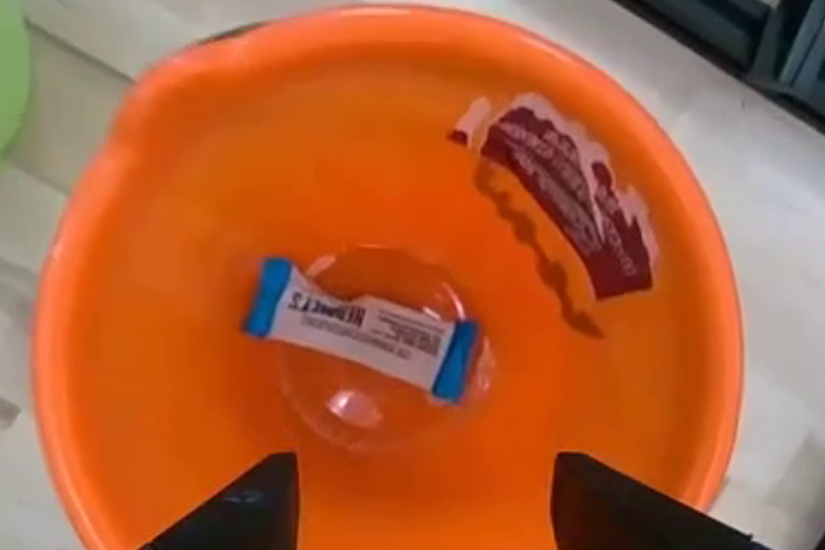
If tape were laid horizontally from the left edge of the picture, which would it reach only using more tape, the blue-and-white bar located at (363, 328) or the red wrapper located at (568, 190)?
[a] the red wrapper
[b] the blue-and-white bar
Answer: a
Excluding the object nearer the right edge of the view, which one remains, the blue-and-white bar located at (363, 328) or the red wrapper located at (568, 190)?
[a] the blue-and-white bar
[b] the red wrapper
Answer: a
